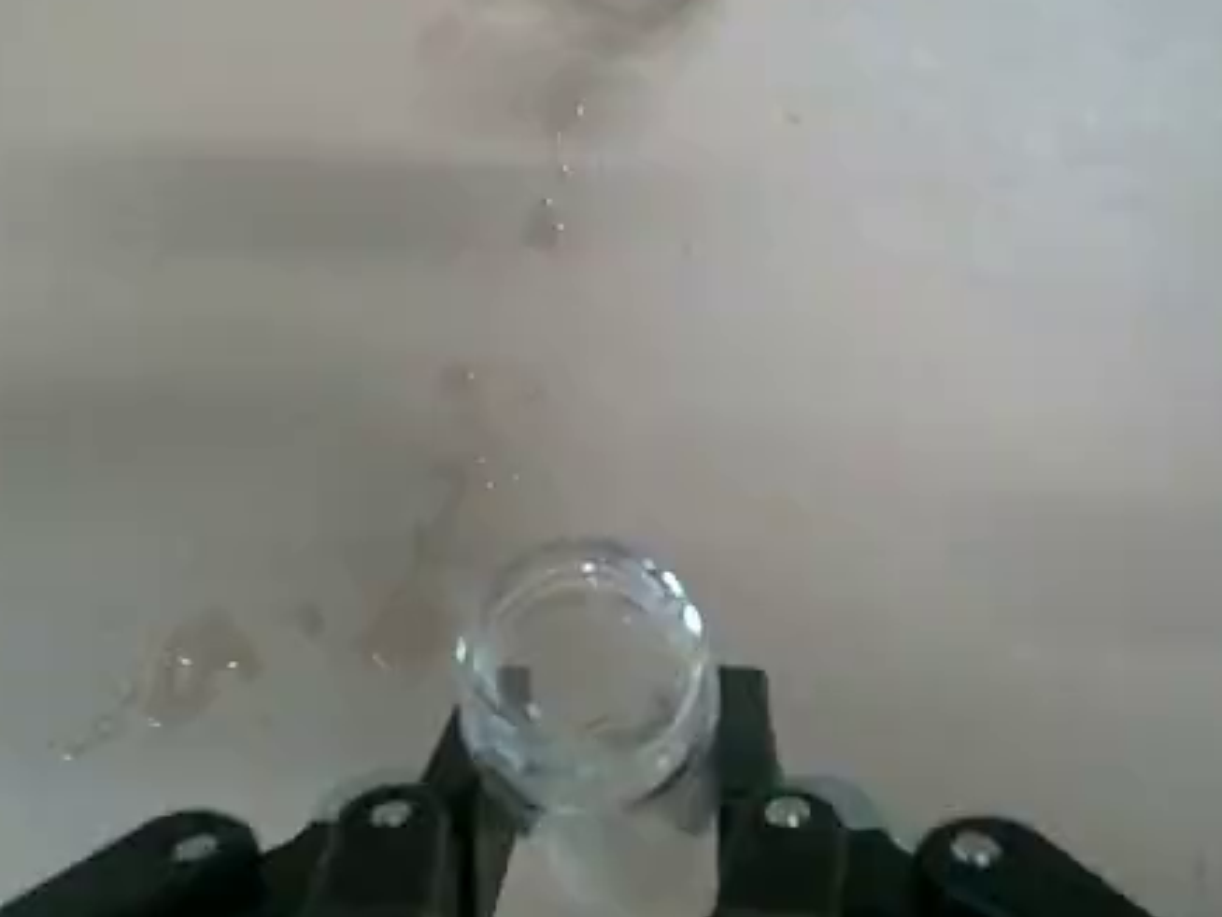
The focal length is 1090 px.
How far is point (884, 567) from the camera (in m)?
0.290
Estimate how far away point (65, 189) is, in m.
0.347
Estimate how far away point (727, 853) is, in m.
0.103
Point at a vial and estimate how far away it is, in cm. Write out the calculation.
Position in the image: (587, 671)
Edge pixels: (579, 541), (593, 815)
Apparent size = sqrt((593 - 579)^2 + (815 - 541)^2) = 274 px
Physical size ≈ 3.2 cm
Depth = focal length * physical size / apparent size = 1090 * 3.2 / 274 = 12.7 cm
